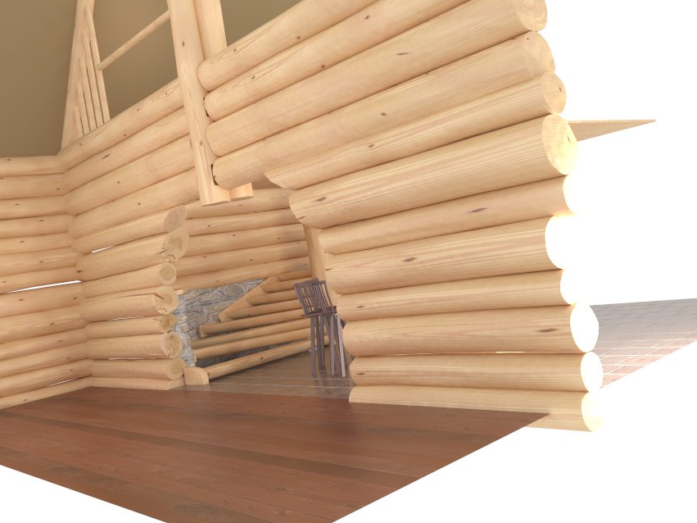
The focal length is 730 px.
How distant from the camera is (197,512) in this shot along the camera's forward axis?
5.18 meters

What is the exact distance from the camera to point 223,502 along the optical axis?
5297mm

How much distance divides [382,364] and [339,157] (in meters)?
2.26

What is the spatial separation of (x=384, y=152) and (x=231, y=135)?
2.76 m

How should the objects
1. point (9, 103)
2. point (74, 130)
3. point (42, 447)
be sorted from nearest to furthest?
point (42, 447) → point (9, 103) → point (74, 130)

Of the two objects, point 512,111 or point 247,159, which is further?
point 247,159

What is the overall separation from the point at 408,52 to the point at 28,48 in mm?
8317

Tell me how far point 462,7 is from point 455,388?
3531mm

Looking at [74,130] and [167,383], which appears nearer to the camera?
[167,383]

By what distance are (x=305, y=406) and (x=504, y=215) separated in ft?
11.0

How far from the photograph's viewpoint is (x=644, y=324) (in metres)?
9.69

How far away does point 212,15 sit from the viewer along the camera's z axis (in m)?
10.0

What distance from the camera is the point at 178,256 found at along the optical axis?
11.6 meters

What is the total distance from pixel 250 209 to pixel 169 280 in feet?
10.2

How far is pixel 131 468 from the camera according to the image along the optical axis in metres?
6.82

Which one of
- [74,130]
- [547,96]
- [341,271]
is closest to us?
[547,96]

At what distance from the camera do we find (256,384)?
34.2 feet

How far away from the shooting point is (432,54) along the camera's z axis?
667 cm

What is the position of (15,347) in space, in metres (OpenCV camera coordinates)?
(-5.89, 1.51, 13.00)

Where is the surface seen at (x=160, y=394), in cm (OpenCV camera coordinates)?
(-284, 202, 1112)

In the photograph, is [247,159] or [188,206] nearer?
[247,159]

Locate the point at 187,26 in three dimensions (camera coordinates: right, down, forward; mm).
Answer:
(-2167, -3153, 9736)

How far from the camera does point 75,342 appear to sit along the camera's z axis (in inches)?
540
